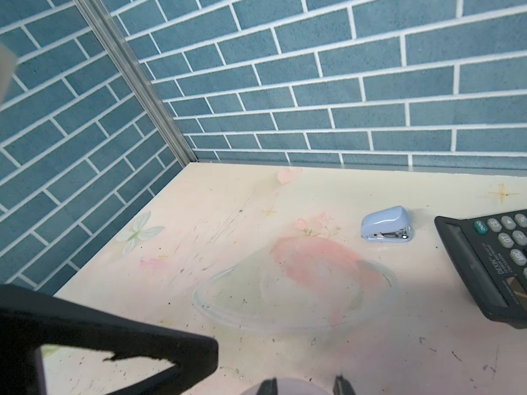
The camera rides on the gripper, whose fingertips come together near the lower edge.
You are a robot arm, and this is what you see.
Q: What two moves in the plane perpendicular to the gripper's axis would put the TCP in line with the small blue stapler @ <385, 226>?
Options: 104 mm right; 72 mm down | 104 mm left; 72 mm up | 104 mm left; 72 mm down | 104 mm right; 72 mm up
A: 104 mm right; 72 mm down
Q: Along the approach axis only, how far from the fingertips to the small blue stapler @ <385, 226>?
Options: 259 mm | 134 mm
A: 259 mm
